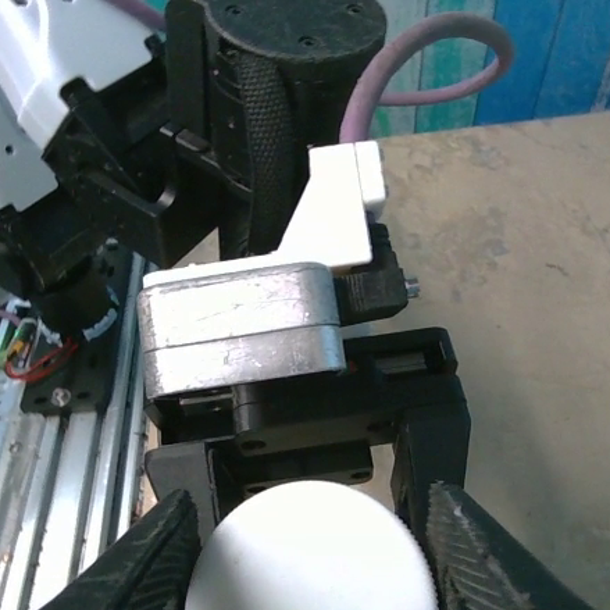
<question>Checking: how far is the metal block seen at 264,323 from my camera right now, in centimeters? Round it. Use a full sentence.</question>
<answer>Seen from the camera, the metal block seen at 264,323 lies at a depth of 11 centimeters.</answer>
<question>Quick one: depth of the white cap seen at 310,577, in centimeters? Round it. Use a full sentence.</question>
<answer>Along the camera's viewing axis, the white cap seen at 310,577 is 8 centimeters out.</answer>
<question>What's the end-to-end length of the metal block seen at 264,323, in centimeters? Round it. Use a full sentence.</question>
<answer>The longest side of the metal block seen at 264,323 is approximately 4 centimeters.</answer>
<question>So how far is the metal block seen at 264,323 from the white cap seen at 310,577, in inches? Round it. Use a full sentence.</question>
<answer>The direct distance between the metal block seen at 264,323 and the white cap seen at 310,577 works out to 2 inches.</answer>
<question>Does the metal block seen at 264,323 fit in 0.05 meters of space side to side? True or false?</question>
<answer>true</answer>
